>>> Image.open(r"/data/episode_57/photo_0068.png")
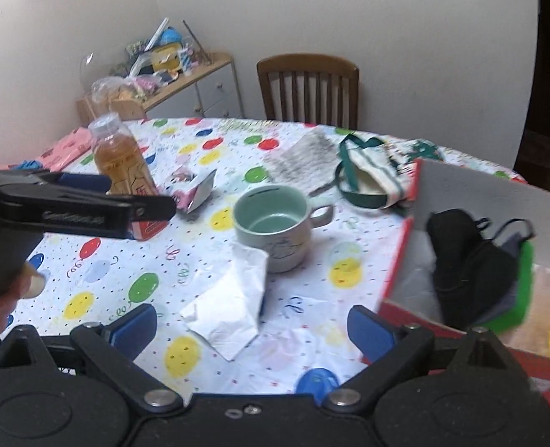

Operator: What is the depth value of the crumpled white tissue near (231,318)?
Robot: Approximately 316 millimetres.
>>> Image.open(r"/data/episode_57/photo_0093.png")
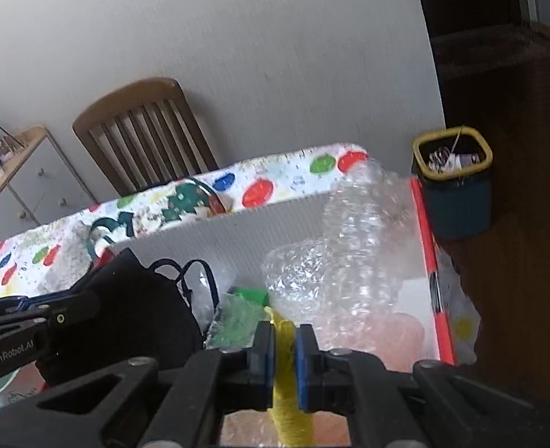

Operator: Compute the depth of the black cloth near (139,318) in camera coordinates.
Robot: That's 264 millimetres.
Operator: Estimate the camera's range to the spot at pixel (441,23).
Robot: Roughly 2388 millimetres.
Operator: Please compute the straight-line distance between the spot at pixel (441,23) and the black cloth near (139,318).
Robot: Around 2818 millimetres, point to point.
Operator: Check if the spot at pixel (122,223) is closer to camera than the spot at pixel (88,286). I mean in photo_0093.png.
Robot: no
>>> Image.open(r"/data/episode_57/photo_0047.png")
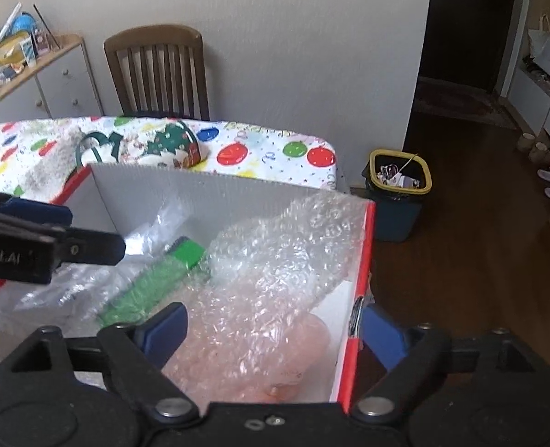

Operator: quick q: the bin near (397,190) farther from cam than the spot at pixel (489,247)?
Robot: no
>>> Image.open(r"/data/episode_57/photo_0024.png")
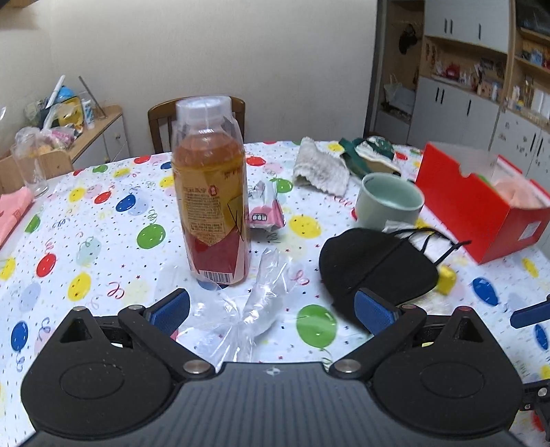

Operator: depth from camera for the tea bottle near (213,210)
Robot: Roughly 210 millimetres.
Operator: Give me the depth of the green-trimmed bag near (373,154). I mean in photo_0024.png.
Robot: Looks like 472 millimetres.
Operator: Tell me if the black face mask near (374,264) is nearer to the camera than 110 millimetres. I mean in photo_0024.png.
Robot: no
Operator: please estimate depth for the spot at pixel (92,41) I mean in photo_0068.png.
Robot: 906 millimetres, roughly.
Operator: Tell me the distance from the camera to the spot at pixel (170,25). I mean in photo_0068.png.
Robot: Somewhere near 1208 millimetres.
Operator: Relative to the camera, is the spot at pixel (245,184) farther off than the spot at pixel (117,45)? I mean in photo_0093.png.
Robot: no
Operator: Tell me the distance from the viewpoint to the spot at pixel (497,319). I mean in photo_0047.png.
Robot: 1044 millimetres or so.
